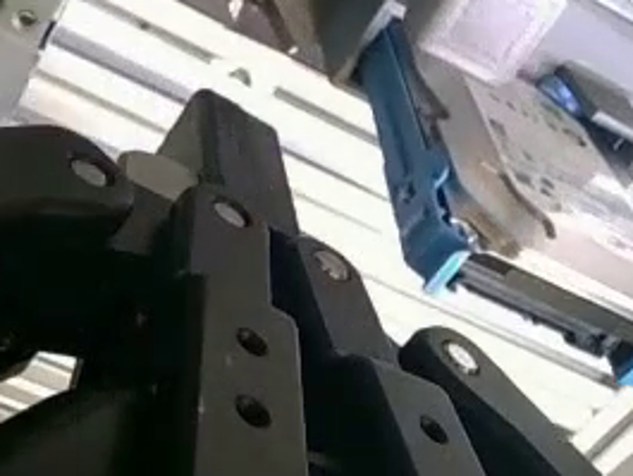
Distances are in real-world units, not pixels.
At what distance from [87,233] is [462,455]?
0.047 metres

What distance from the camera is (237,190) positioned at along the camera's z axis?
12.8cm

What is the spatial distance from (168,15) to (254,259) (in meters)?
0.276

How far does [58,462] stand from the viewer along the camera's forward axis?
76mm

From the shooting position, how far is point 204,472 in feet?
0.237

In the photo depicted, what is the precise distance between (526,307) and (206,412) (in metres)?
0.198

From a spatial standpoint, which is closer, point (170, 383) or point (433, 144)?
point (170, 383)

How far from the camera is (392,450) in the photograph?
8.9cm

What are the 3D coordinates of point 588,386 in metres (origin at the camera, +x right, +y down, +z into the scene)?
(0.136, 0.074, 0.508)

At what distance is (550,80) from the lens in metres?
0.387

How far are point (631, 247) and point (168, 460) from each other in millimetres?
251

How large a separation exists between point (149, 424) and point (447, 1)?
0.162 metres

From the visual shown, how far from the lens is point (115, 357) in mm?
105

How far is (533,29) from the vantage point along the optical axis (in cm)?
23.0

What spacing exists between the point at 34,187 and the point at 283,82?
29.3 centimetres

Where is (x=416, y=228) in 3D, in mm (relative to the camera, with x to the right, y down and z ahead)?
(25, -3, 254)

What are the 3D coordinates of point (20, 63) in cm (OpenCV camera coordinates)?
(-6.2, -3.6, 19.0)

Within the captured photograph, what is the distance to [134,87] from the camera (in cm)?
38.2

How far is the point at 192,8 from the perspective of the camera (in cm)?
36.4
